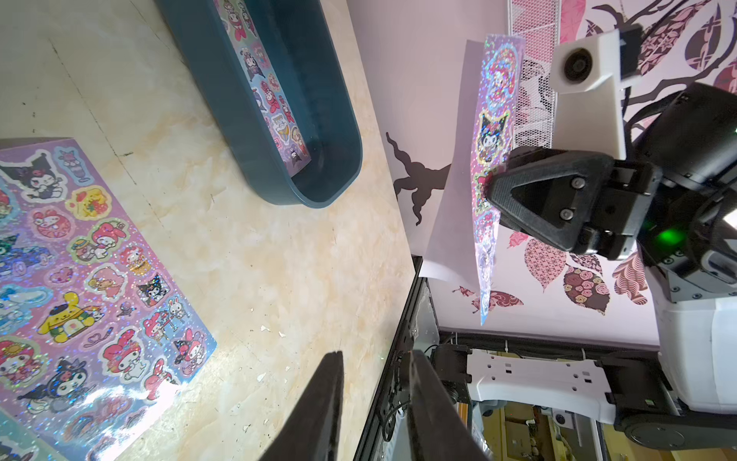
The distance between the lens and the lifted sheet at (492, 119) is 6 in.
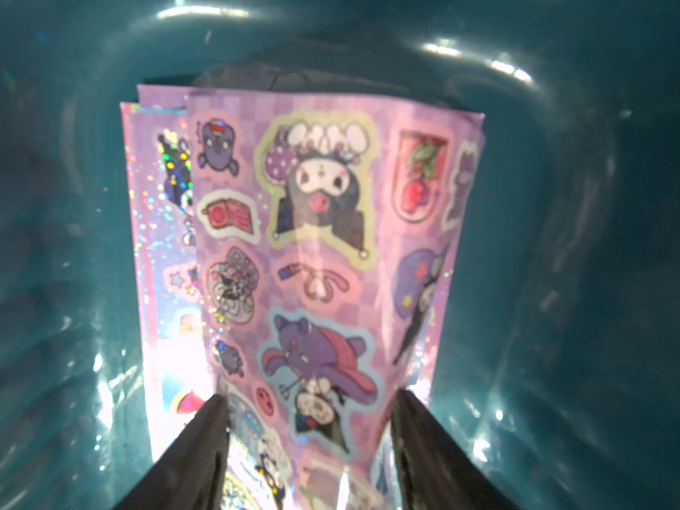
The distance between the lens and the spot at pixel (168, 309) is 3 in.
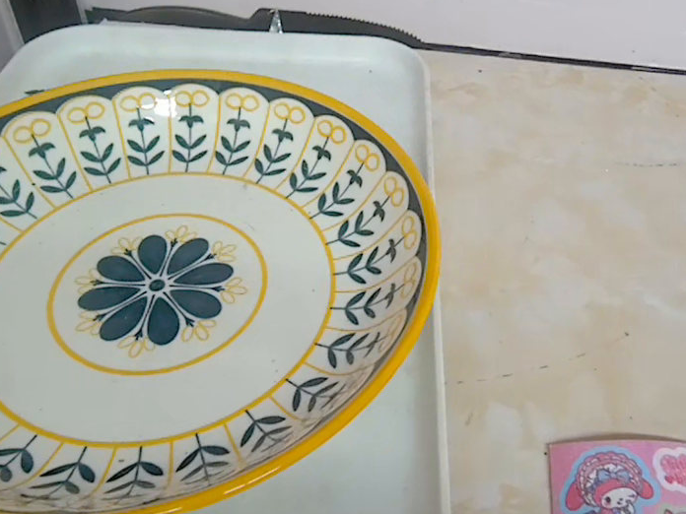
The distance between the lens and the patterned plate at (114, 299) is 9 in.
